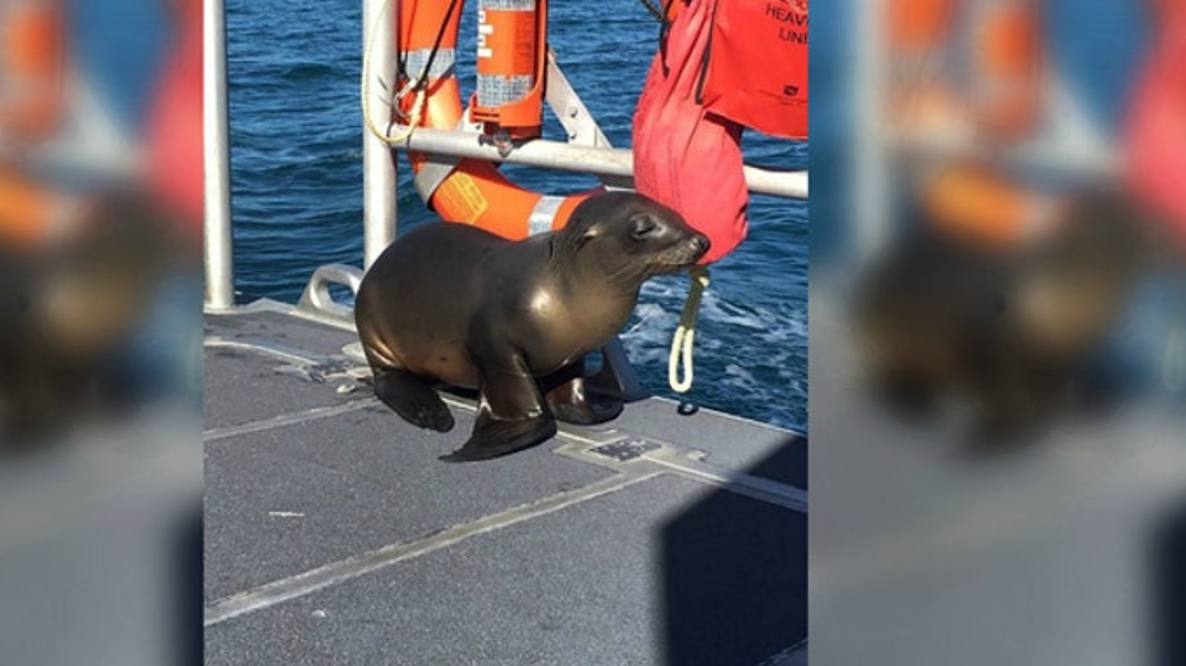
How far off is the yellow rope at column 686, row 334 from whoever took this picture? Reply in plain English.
Along the camera's viewing axis, the yellow rope at column 686, row 334 is 4.81m out.

